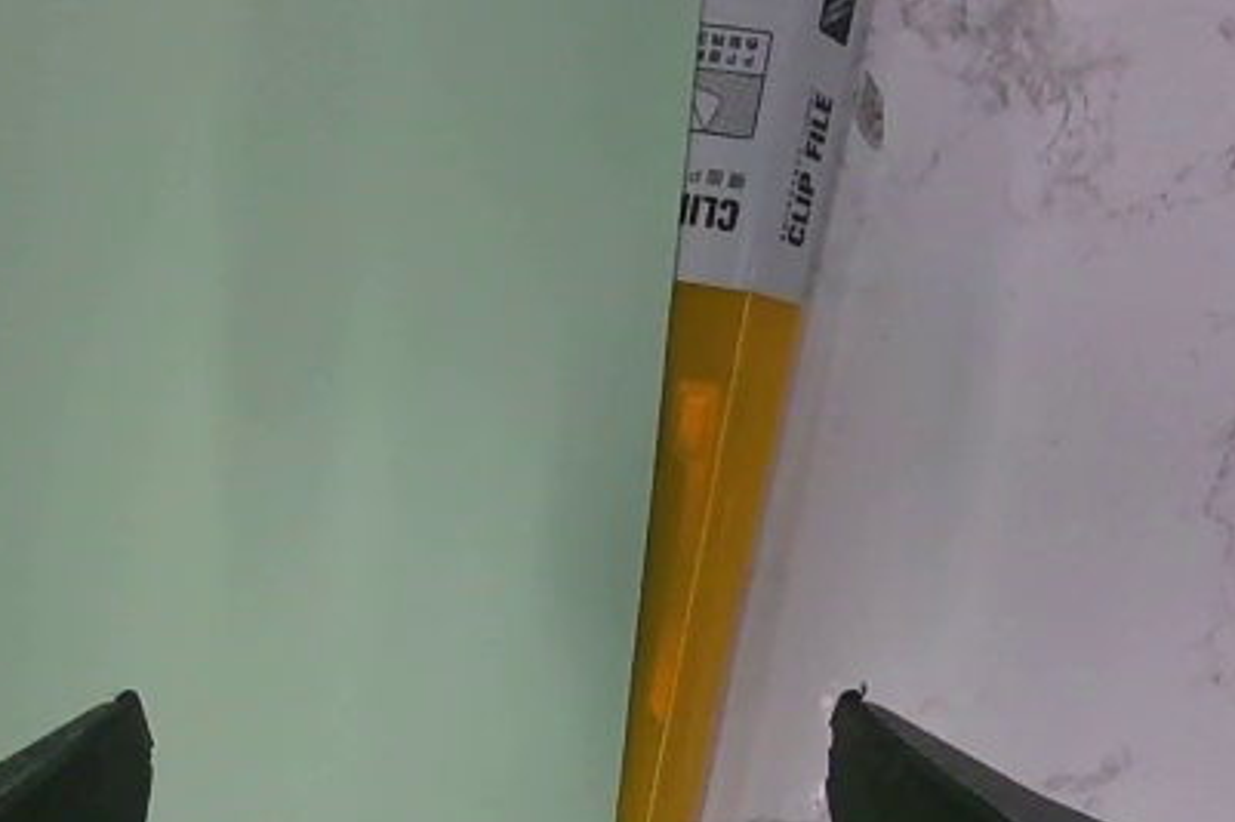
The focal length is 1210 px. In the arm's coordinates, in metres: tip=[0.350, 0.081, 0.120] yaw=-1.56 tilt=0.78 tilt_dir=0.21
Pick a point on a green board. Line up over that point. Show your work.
Green board: pixel (207, 177)
Spot straight below the gripper: (571, 626)
Gap right in the picture ≈ -0.074 m
Gap up in the picture ≈ 0.089 m
Picture right, in the arm's axes = (cos(yaw), sin(yaw)) = (cos(-1.56), sin(-1.56)) = (0.011, -1.000)
Picture up, in the arm's axes = (-sin(yaw), cos(yaw)) = (1.000, 0.011)
Move = gap right × picture right + gap up × picture up = -0.074 × (0.011, -1.000) + 0.089 × (1.000, 0.011) = (0.088, 0.075) m
Target = tip + move = (0.350, 0.081) + (0.088, 0.075) = (0.438, 0.156) m
Length of the move = √(0.088² + 0.075²) = 0.116 m
Lined up to begin with (within 0.02 m)? 0.116 ≥ 0.02, so no
